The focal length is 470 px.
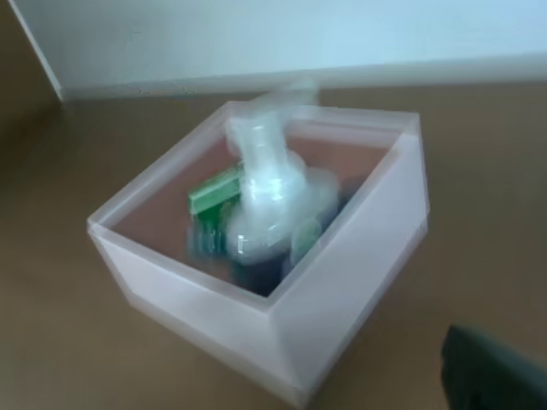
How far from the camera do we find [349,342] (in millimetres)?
335

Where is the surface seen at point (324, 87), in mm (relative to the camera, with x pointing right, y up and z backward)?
(67, 163, -659)

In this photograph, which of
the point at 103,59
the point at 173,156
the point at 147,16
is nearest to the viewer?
the point at 173,156

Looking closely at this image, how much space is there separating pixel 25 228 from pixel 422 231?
1.541 feet

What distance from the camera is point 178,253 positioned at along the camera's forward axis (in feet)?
1.480

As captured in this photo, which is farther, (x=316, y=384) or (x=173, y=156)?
(x=173, y=156)

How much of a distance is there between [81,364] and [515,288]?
32.7 centimetres

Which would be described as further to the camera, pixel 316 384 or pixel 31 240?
pixel 31 240

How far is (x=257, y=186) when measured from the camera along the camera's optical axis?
0.285 m

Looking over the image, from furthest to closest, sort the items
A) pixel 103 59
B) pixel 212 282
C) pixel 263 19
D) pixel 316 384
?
pixel 103 59 → pixel 263 19 → pixel 316 384 → pixel 212 282

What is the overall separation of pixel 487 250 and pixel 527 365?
1.015 ft

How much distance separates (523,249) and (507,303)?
0.173 ft

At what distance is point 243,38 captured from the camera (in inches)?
28.44

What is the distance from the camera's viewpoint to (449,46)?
0.601 m

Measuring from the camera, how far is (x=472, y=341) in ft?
0.306

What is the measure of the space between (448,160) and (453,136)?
40 millimetres

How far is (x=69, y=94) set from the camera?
97.7 centimetres

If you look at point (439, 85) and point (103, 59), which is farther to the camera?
point (103, 59)

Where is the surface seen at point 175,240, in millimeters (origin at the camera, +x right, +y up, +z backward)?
(-97, -35, -454)

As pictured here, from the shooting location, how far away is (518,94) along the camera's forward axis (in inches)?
20.56

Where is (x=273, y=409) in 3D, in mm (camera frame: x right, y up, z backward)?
(-1, -130, -308)

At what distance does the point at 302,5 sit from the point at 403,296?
1.476ft

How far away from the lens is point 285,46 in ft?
2.296
